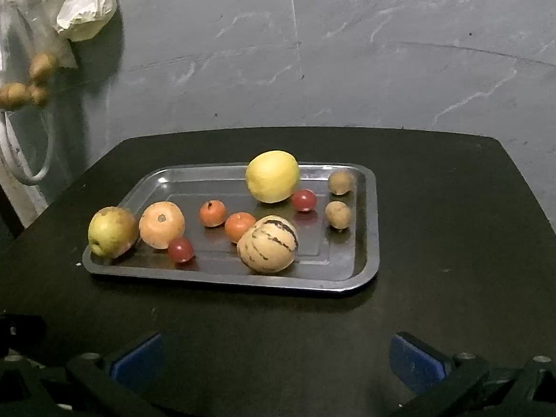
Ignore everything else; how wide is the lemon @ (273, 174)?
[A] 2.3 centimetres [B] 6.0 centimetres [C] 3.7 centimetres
B

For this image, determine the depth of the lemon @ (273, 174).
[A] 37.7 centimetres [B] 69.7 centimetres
A

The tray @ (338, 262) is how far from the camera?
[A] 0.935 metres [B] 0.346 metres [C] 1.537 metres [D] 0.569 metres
B

